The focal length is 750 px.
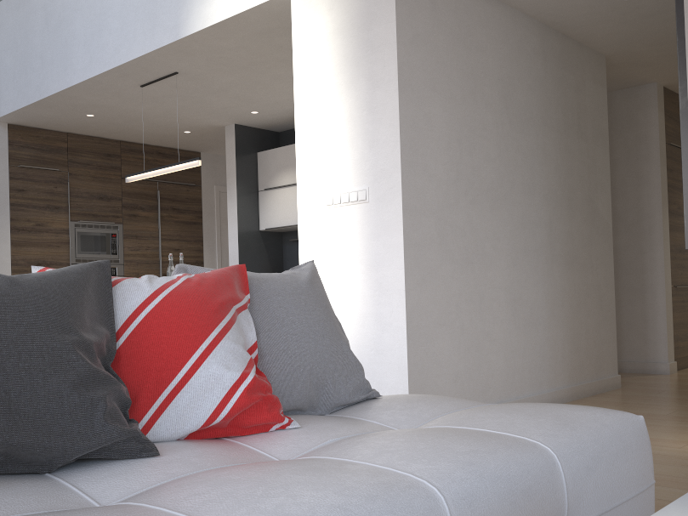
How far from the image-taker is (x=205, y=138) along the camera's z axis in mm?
8119

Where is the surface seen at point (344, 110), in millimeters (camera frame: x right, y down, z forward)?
(5, -785, 4062)

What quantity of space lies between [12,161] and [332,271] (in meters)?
4.50

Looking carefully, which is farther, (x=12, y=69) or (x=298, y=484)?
(x=12, y=69)

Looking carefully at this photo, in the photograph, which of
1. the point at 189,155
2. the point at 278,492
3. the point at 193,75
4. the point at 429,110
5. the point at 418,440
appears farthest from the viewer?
the point at 189,155

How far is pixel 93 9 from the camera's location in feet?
19.2

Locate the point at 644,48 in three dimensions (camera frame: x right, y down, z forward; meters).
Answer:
(2.20, -1.54, 5.59)

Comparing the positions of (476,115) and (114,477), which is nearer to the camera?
(114,477)

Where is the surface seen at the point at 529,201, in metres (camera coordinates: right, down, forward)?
(1.16, -0.35, 4.75)

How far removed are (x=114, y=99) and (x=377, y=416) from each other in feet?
17.4

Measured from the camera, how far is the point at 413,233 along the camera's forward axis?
3.84 meters

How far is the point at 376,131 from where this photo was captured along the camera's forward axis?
3.91 metres

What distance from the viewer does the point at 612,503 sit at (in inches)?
67.2

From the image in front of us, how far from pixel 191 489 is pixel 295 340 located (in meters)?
0.78

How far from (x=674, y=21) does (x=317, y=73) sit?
255 cm

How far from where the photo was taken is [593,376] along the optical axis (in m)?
5.30

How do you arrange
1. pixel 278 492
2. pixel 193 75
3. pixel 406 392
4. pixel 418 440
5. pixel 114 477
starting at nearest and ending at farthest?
pixel 278 492
pixel 114 477
pixel 418 440
pixel 406 392
pixel 193 75

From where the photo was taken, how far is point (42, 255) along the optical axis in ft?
24.1

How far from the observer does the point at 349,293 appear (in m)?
4.01

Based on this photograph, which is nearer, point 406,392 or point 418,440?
point 418,440

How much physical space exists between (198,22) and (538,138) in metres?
2.32

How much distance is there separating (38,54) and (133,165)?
1.89 metres

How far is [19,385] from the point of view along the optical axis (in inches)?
53.3
